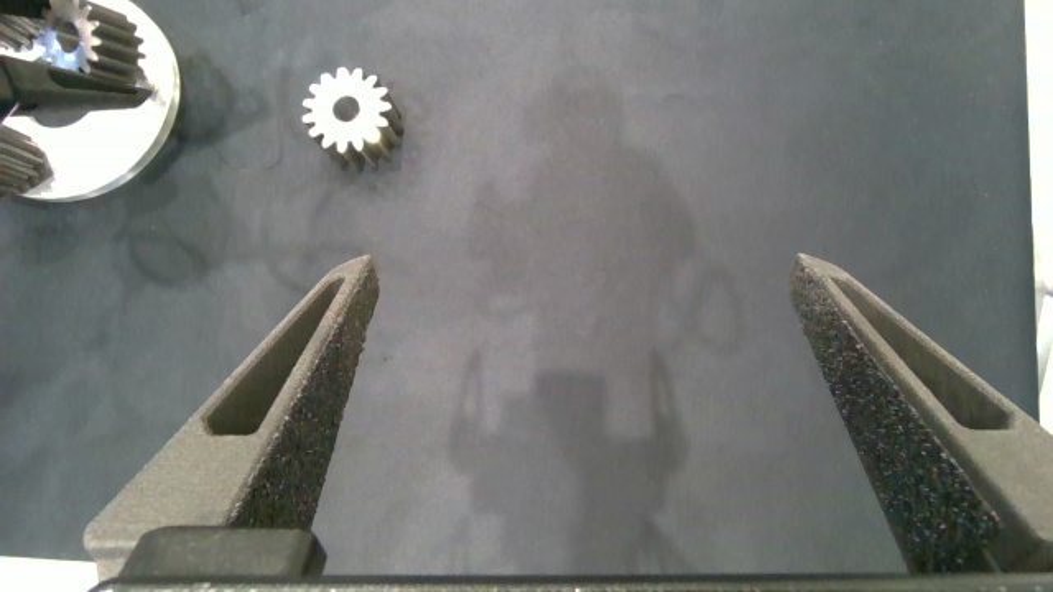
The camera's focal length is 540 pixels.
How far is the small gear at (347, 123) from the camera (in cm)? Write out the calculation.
True span ≈ 4.8 cm
Endpoints: (325, 149), (382, 85)
Span in the image = √((382 - 325)² + (149 - 85)²) = 86 px
Depth = focal length · true span / span in the image = 540 · 4.8 / 86 = 30.1 cm
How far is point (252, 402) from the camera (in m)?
0.09
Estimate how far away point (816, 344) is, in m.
0.11
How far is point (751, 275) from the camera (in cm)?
31.4
